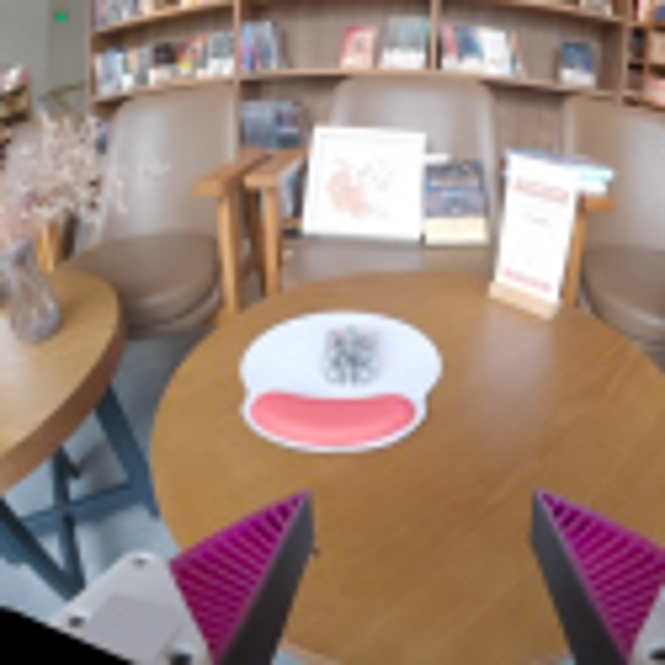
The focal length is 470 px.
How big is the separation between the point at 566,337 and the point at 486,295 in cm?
15.0

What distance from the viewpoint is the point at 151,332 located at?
976 millimetres

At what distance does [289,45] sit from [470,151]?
4.763ft

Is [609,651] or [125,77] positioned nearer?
[609,651]

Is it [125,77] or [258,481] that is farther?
[125,77]

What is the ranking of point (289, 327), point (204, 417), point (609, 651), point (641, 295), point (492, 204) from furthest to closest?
point (492, 204)
point (641, 295)
point (289, 327)
point (204, 417)
point (609, 651)

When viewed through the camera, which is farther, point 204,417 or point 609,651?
point 204,417

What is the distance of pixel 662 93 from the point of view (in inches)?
101.15

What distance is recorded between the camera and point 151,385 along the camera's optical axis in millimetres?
1447

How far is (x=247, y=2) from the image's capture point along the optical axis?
5.688ft

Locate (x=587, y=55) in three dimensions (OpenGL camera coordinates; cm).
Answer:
(114.3, 133.5, -167.7)

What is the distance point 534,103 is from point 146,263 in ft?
6.571

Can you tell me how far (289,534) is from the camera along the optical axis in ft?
0.422

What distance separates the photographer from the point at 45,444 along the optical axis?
0.474 metres

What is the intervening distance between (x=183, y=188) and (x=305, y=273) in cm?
55.4

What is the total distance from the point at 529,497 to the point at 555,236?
1.220 ft

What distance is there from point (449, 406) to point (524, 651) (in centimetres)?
27.9

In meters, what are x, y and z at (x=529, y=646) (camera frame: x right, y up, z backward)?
(0.129, -0.231, -0.258)

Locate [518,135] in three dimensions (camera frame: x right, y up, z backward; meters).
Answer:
(0.930, 1.034, -2.128)

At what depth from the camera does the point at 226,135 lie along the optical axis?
122.8 cm

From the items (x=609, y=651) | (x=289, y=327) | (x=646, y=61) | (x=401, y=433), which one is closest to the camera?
(x=609, y=651)

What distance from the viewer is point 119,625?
76 millimetres

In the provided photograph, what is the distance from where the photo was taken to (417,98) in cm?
115.2
